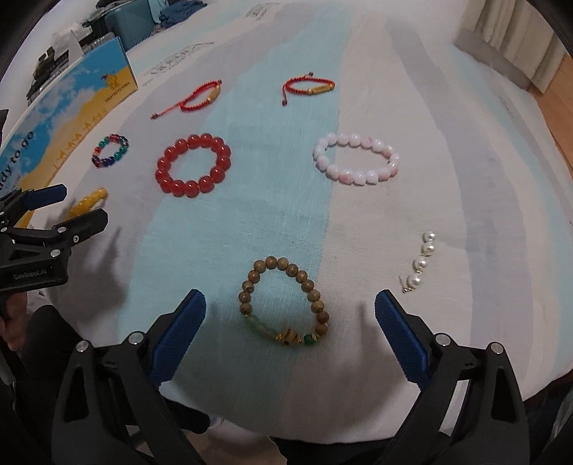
> Compute the depth of point <428, 263> in camera coordinates.
158 millimeters.
> How far do you reckon point <140, 258> is from point <275, 233>?
115 millimeters.
> Tell me if point <206, 81> is nearer to the camera than 500 millimeters. Write 1 for yes and 0 for no.
1
